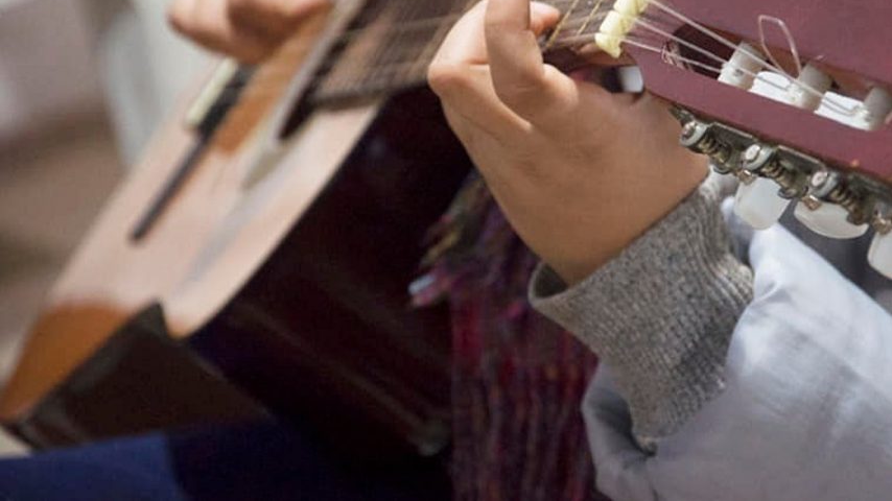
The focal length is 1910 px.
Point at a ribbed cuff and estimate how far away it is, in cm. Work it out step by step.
Position in the image: (660, 312)
Endpoints: (635, 435), (707, 181)
Apparent size = √((707 − 635)² + (435 − 181)²) = 264 px
Real size ≈ 8.9 cm
Depth = focal length × real size / apparent size = 1910 × 8.9 / 264 = 64.4 cm
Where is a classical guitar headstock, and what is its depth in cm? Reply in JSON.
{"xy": [859, 60], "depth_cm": 54.4}
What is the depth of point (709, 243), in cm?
64.6
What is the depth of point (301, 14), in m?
0.906
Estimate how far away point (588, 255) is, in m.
0.645
